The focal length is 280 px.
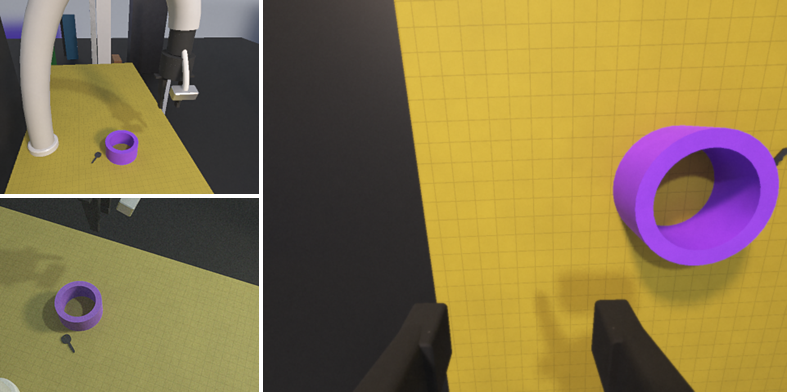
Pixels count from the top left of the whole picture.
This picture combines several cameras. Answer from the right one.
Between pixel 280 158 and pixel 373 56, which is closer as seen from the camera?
pixel 373 56

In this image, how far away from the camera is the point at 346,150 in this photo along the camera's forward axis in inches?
39.43

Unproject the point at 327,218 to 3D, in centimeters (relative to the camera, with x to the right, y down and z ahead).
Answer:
(-75.3, 8.6, 107.0)

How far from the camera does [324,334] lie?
3.982ft

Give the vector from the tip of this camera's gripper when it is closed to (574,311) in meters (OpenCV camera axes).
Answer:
(0.051, 0.076, 0.195)

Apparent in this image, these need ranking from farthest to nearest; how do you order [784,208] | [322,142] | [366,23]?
[322,142], [366,23], [784,208]

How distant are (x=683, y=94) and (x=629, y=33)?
0.212 feet

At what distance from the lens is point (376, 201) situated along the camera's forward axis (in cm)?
105.8

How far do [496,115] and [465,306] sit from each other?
0.597 feet

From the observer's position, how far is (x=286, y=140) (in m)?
0.987

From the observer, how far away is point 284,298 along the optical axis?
3.806ft

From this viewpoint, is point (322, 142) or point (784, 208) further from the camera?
point (322, 142)

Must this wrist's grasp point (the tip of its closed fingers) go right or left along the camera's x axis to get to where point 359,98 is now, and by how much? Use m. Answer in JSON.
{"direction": "left", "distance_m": 0.560}

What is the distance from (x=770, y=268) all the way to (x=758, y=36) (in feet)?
0.682

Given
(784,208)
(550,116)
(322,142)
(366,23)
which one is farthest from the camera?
(322,142)

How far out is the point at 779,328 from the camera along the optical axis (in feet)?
0.952

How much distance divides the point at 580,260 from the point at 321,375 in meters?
1.593

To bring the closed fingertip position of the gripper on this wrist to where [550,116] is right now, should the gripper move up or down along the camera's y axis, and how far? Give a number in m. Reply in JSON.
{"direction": "up", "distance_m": 0.103}

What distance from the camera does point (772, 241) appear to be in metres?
0.263

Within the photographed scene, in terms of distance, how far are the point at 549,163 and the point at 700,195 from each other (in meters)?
0.137

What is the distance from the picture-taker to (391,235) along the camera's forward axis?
109.7 centimetres

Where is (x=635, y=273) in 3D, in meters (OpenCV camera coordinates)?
(0.106, 0.075, 0.268)

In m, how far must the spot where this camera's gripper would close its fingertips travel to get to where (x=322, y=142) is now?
1.178

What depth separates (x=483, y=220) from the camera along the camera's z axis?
249 mm

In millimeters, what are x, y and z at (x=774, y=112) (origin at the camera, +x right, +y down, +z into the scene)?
(205, -69, 230)

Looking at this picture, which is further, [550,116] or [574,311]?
[574,311]

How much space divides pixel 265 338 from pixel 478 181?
1.580 metres
